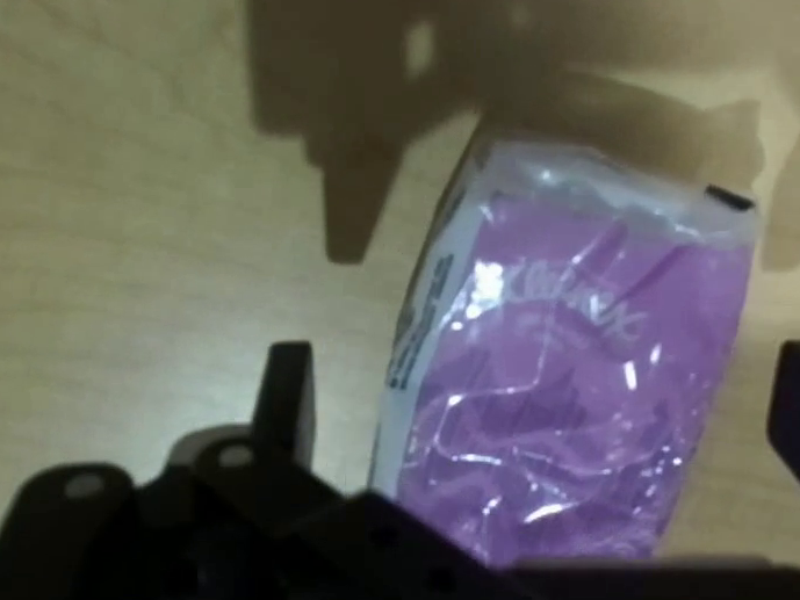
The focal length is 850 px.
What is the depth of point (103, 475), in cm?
11.0
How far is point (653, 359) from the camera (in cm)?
16.6
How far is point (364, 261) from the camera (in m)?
0.188
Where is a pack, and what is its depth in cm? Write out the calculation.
Position in the image: (569, 335)
Endpoints: (400, 313), (709, 408)
Apparent size = √((709 − 400)² + (408 − 313)²) = 323 px
True size ≈ 6.5 cm
Depth = focal length × true size ÷ apparent size = 850 × 6.5 ÷ 323 = 17.1 cm
